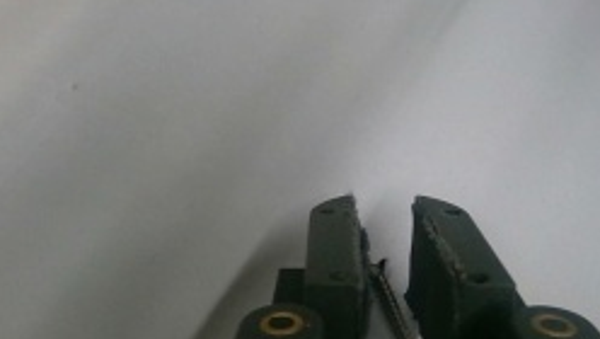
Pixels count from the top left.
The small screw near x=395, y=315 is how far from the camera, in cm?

The photo places the small screw near x=395, y=315 at a depth of 10.6 cm.

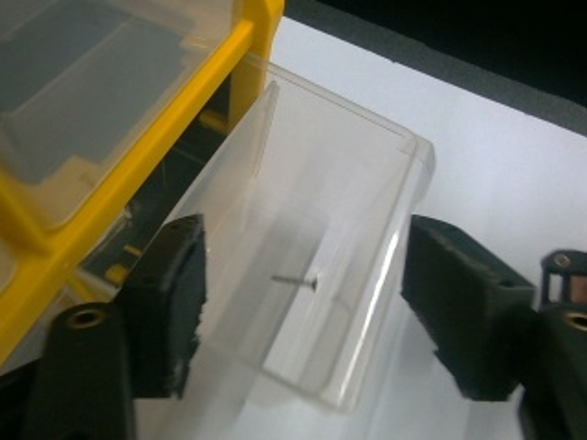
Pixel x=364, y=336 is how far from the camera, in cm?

The photo places pixel x=364, y=336 at a depth of 12.2 cm.

